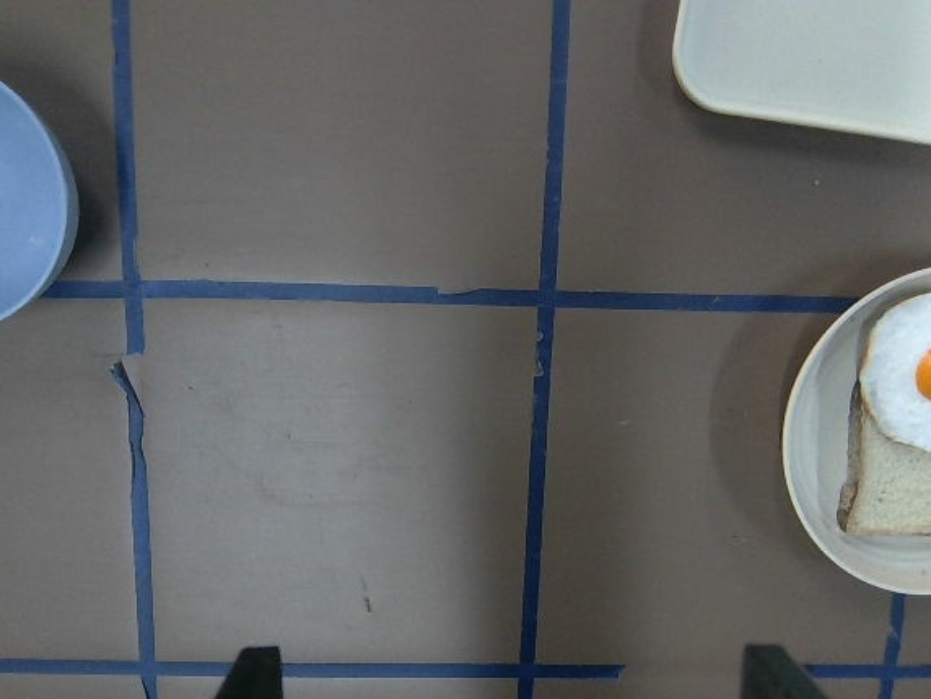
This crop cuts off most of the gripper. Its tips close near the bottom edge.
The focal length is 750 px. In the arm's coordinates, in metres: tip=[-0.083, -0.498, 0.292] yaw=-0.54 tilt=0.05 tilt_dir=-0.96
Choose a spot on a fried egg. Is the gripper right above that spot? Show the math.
Fried egg: pixel (910, 375)
Where the gripper would land: (450, 424)
Error right in the picture ≈ 0.264 m
Error up in the picture ≈ 0.024 m
Picture right, in the arm's axes = (cos(yaw), sin(yaw)) = (cos(-0.54), sin(-0.54)) = (0.858, -0.514)
Picture up, in the arm's axes = (-sin(yaw), cos(yaw)) = (0.514, 0.858)
Move = error right × picture right + error up × picture up = 0.264 × (0.858, -0.514) + 0.024 × (0.514, 0.858) = (0.239, -0.115) m
Target = tip + move = (-0.083, -0.498) + (0.239, -0.115) = (0.156, -0.613) m
Length of the move = √(0.239² + (-0.115)²) = 0.265 m
Lined up (within 0.02 m)? 0.265 ≥ 0.02, so no
